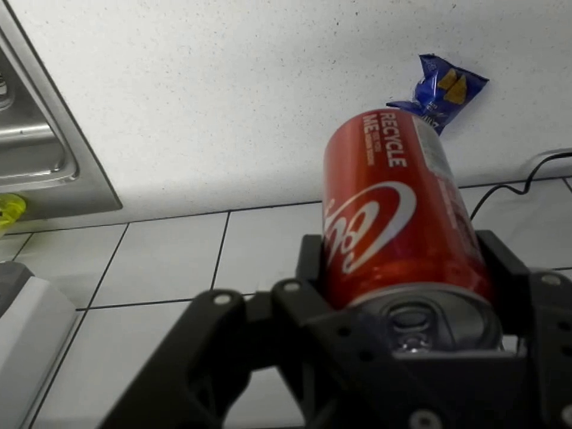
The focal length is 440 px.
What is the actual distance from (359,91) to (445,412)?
2.049 ft

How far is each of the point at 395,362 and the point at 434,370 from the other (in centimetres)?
1.2

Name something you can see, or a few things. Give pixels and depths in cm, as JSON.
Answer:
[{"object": "lid", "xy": [462, 319], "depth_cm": 11.9}]

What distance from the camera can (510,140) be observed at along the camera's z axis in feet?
2.242

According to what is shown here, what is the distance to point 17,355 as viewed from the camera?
0.561 meters

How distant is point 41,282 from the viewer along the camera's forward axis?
0.653 metres

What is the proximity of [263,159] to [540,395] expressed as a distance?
2.273 ft

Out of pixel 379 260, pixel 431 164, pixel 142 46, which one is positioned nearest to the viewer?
pixel 379 260

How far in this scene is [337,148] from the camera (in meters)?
0.180

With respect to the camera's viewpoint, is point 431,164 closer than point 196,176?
Yes

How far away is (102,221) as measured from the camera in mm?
875

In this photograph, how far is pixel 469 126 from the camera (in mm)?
673

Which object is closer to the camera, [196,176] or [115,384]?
[115,384]

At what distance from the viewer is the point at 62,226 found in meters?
0.887

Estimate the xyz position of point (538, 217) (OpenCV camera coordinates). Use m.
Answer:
(0.402, 0.004, 0.670)

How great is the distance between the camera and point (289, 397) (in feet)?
1.674

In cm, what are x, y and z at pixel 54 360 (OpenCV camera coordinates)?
(-31.6, 20.1, 62.4)

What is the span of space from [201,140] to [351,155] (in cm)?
60.1
